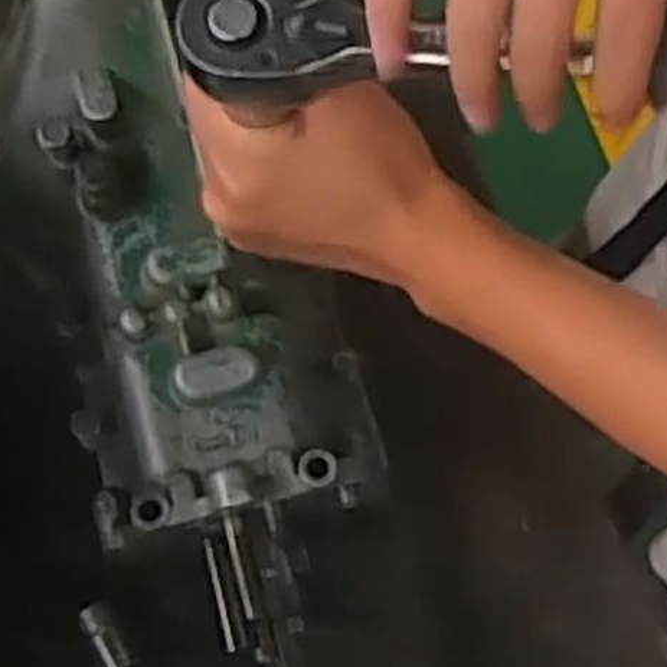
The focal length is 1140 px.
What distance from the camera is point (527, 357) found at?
41.4cm

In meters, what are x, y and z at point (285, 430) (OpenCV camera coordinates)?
(-0.020, 0.040, 0.474)

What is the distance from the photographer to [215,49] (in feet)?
1.208

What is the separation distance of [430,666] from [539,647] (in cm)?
5.9

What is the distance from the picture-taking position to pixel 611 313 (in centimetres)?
39.8

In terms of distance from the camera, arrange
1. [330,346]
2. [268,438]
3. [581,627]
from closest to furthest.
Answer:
[268,438]
[330,346]
[581,627]

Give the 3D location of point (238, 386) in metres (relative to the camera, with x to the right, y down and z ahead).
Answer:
(-0.039, 0.022, 0.468)

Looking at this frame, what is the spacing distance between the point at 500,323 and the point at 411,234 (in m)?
0.047

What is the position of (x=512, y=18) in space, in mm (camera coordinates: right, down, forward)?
(51, -88, 334)

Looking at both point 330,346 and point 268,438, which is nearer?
point 268,438

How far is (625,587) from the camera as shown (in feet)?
1.976

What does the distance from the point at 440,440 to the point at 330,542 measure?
3.45 inches

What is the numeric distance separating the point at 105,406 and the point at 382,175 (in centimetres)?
18.4

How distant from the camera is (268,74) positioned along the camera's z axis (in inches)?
14.37

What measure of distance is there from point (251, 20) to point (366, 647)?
0.344 m

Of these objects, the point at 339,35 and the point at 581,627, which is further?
the point at 581,627

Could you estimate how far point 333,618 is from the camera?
589 mm

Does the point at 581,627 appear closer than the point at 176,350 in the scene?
No

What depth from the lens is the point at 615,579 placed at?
605mm

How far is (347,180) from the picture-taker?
1.372ft

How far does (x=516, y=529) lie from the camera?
61.8cm

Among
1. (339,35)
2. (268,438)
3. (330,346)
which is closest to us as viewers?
(339,35)

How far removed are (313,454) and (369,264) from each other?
8.1cm
